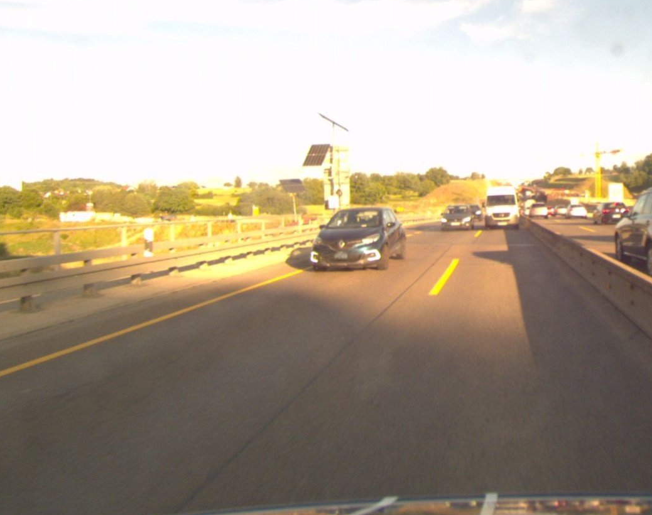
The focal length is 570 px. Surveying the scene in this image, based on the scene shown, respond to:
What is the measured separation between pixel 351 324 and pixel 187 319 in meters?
2.90

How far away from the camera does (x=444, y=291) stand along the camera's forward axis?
35.3 feet

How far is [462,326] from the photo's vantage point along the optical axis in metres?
7.70

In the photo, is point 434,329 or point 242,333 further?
point 242,333

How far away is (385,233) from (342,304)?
4502 millimetres

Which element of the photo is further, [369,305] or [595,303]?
[369,305]

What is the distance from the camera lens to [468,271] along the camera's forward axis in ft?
44.3

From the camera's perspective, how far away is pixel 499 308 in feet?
28.3

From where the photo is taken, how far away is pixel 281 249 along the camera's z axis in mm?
22312

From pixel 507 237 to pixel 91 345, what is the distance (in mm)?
19501

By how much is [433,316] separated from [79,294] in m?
6.24

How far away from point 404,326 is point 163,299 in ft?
19.0

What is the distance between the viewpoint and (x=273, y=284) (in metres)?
13.9

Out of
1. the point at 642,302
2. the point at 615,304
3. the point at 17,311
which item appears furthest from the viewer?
the point at 17,311

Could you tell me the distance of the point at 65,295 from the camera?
10.8 metres

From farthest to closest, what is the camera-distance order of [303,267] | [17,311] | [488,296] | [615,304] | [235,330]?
[303,267]
[17,311]
[488,296]
[235,330]
[615,304]

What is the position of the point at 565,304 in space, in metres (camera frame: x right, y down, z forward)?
(3.76, 0.79, 8.49)

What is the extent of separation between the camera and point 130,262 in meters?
13.0

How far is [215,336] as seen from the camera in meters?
8.64

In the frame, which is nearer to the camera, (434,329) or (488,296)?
(434,329)

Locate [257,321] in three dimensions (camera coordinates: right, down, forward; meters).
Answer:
(-0.87, 0.93, 9.28)

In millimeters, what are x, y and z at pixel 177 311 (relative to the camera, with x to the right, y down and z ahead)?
(-2304, 877, 10979)

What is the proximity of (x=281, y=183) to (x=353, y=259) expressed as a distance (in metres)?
20.1
